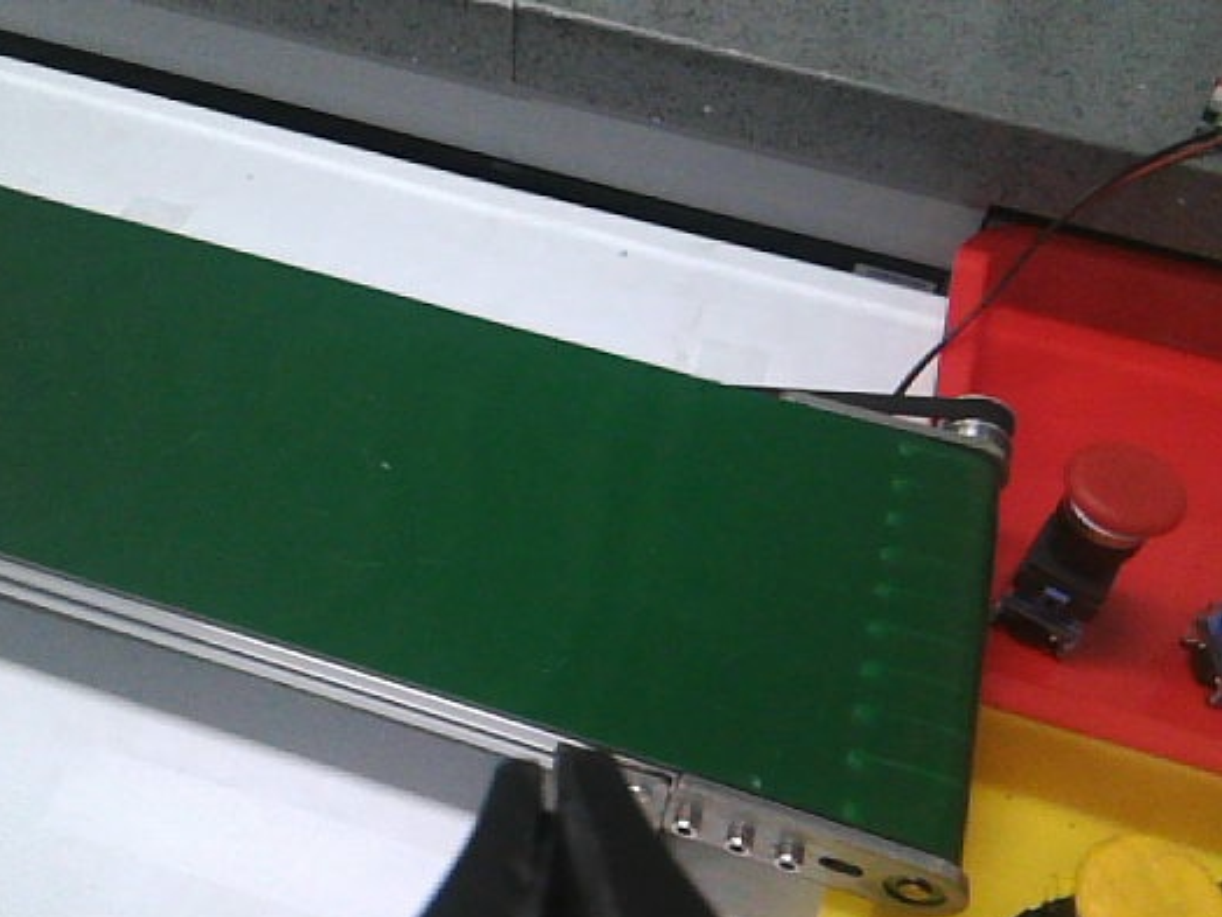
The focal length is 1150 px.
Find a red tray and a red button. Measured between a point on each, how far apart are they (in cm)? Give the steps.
Red tray: pixel (1167, 355), depth ~ 51.6 cm
Red button: pixel (1125, 488), depth ~ 36.8 cm
Gap across the image ~ 11.3 cm
Depth gap = 51.6 - 36.8 = 14.8 cm
Straight-line distance = sqrt(gap across the image**2 + depth gap**2) = sqrt(11.3**2 + 14.8**2) = 18.6 cm
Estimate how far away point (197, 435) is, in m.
0.370
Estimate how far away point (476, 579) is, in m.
0.343
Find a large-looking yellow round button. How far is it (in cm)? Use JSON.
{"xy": [1150, 908], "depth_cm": 28.6}
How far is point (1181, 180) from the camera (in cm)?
45.4
